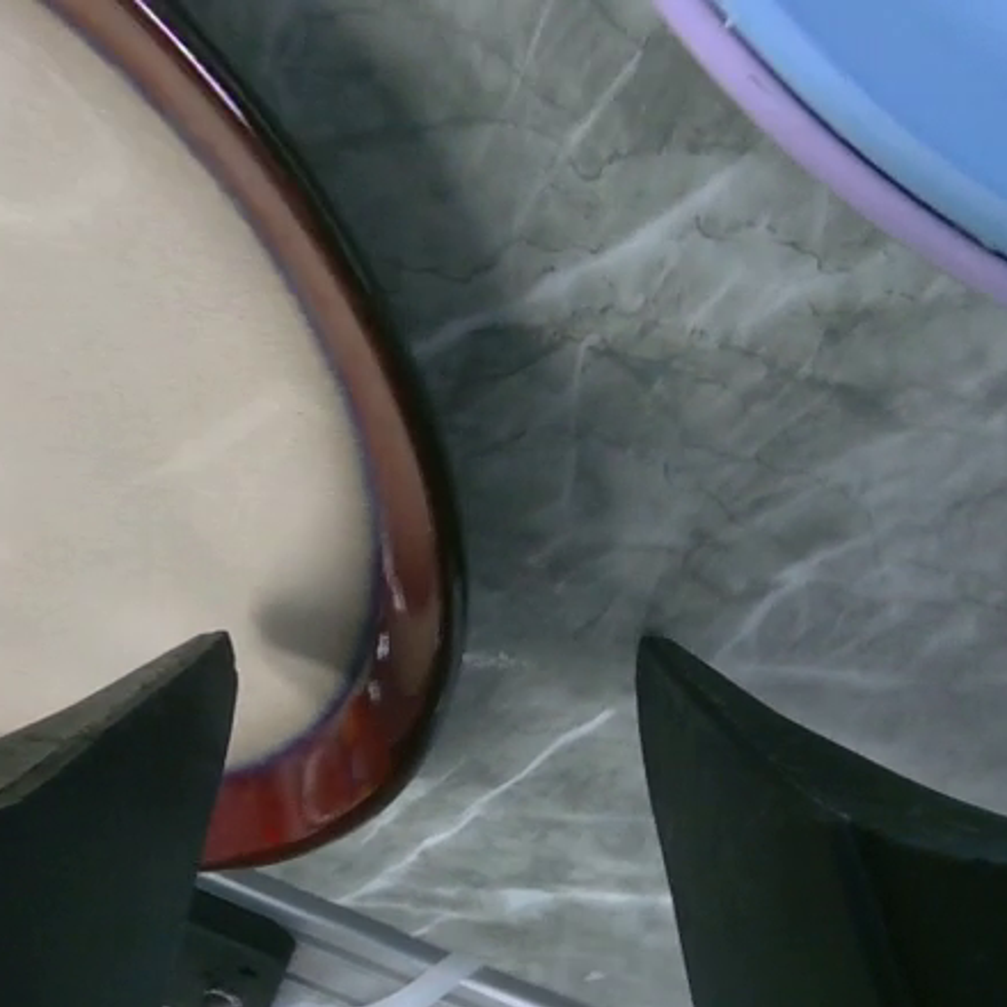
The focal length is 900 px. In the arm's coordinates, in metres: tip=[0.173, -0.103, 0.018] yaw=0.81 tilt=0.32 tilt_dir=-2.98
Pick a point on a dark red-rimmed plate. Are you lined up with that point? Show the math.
Dark red-rimmed plate: at (335, 776)
Where the gripper would land: (429, 656)
Gap right in the picture ≈ -0.016 m
Gap up in the picture ≈ -0.028 m
Picture right, in the arm's axes = (cos(yaw), sin(yaw)) = (cos(0.81), sin(0.81)) = (0.689, 0.724)
Picture up, in the arm's axes = (-sin(yaw), cos(yaw)) = (-0.724, 0.689)
Move = gap right × picture right + gap up × picture up = -0.016 × (0.689, 0.724) + (-0.028) × (-0.724, 0.689) = (0.009, -0.031) m
Goal = tip + move = (0.173, -0.103) + (0.009, -0.031) = (0.182, -0.134) m
Distance to move = √(0.009² + (-0.031)²) = 0.032 m
Lined up (within 0.02 m)? 0.032 ≥ 0.02, so no
